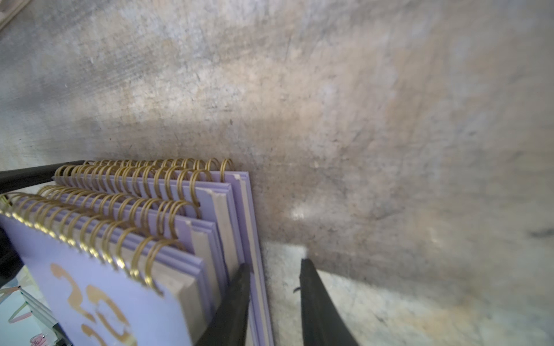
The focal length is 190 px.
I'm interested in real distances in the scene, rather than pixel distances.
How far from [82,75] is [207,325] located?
0.571 feet

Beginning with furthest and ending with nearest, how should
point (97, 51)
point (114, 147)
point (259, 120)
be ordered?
1. point (114, 147)
2. point (97, 51)
3. point (259, 120)

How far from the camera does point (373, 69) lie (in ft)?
0.224

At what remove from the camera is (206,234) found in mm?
72

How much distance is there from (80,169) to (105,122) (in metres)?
0.036

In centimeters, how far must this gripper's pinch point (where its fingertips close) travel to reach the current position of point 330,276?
3.0

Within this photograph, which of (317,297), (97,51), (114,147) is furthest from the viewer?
(114,147)

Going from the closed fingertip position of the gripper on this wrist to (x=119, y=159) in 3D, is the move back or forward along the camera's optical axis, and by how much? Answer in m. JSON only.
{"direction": "forward", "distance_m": 0.051}

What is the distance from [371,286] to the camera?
3.58 inches

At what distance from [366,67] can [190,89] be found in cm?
8.4

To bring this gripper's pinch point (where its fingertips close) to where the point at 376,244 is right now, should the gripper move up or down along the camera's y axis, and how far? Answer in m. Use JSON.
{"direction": "up", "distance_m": 0.019}

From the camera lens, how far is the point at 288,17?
0.246 feet

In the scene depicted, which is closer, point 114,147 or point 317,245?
point 317,245

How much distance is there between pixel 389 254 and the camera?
8.3 cm

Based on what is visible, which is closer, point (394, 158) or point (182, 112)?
point (394, 158)

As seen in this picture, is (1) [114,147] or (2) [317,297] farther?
(1) [114,147]

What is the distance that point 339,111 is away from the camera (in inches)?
3.01

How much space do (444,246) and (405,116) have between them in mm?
50

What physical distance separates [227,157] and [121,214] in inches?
2.07

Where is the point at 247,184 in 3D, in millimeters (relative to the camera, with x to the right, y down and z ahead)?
(-11, 8, 94)

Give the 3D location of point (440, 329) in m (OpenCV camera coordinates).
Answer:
(0.073, 0.066, 0.083)

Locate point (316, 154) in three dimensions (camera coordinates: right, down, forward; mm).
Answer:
(20, -5, 85)

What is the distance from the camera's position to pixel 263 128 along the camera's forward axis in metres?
0.092

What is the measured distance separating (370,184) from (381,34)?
0.050 m

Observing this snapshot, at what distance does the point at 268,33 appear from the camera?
79 millimetres

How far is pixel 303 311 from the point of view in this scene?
8.6 cm

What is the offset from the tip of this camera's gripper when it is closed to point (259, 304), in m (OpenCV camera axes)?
(-0.006, 0.017, 0.006)
